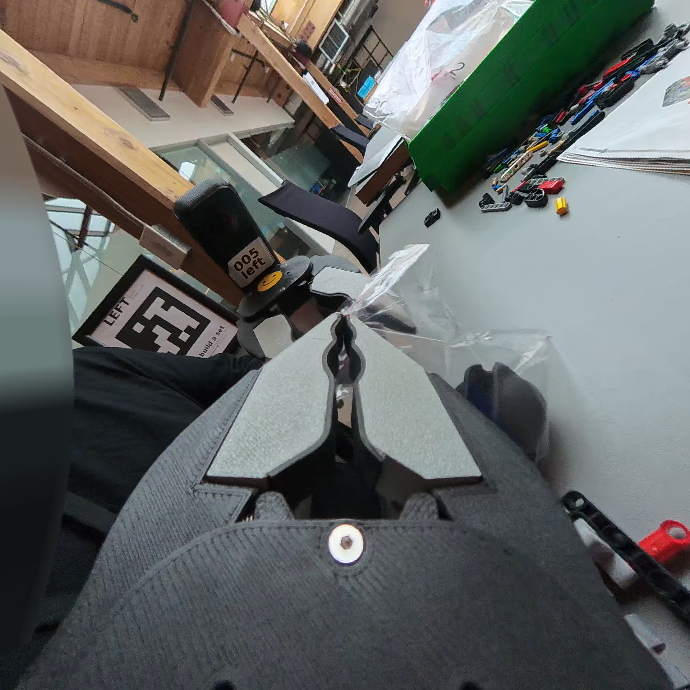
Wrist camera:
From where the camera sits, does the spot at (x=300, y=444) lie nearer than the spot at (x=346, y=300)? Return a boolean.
True
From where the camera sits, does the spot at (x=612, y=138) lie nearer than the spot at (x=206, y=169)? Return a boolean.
True
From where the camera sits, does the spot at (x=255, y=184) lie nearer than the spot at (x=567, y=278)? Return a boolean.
False
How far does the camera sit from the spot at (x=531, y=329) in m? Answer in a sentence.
The depth is 0.208 m.
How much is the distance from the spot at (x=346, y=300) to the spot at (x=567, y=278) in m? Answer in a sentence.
I'd say 0.162 m.
